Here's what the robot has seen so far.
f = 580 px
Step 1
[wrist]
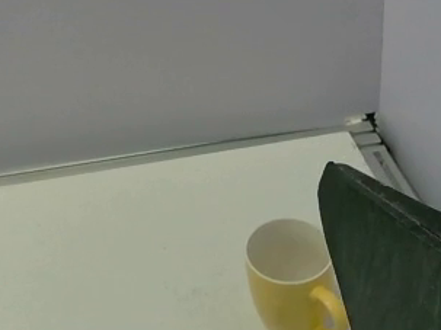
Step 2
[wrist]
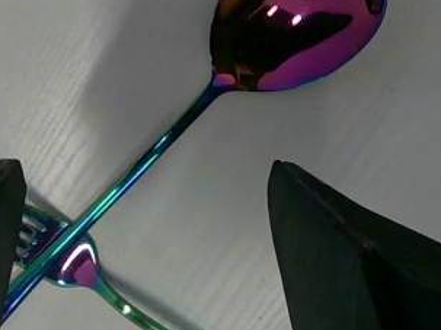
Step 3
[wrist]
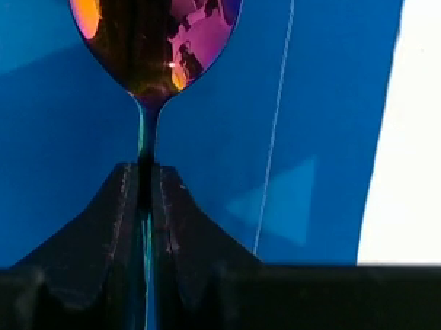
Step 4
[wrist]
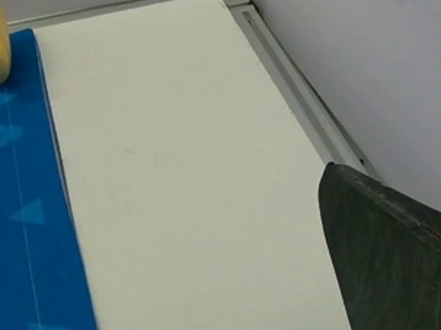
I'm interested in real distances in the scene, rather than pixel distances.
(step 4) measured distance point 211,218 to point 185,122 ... 12.1 cm
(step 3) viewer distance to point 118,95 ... 16.2 cm
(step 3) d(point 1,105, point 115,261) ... 8.5 cm
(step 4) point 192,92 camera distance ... 63.3 cm
